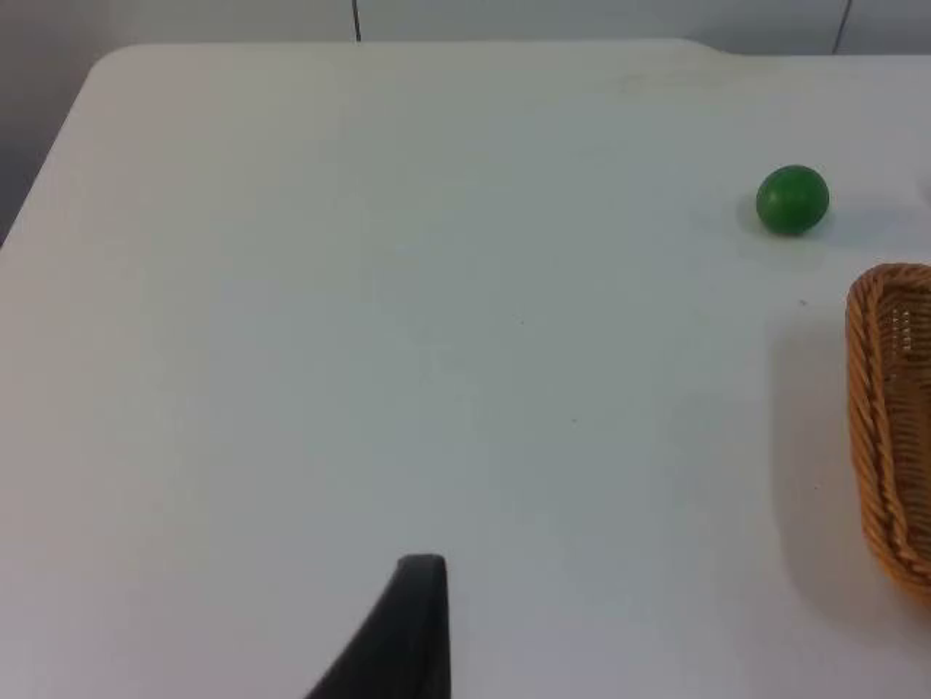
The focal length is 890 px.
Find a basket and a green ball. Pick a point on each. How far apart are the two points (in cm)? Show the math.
Basket: at (890, 423), depth ≈ 46.9 cm
Green ball: at (793, 198), depth ≈ 57.9 cm
Difference across the image ≈ 13.8 cm
Depth difference = 57.9 - 46.9 = 11.0 cm
Straight-line distance = √(difference across the image² + depth difference²) = √(13.8² + 11.0²) = 17.6 cm
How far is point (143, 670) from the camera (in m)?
0.404
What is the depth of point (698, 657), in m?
0.408
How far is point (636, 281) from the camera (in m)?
0.574
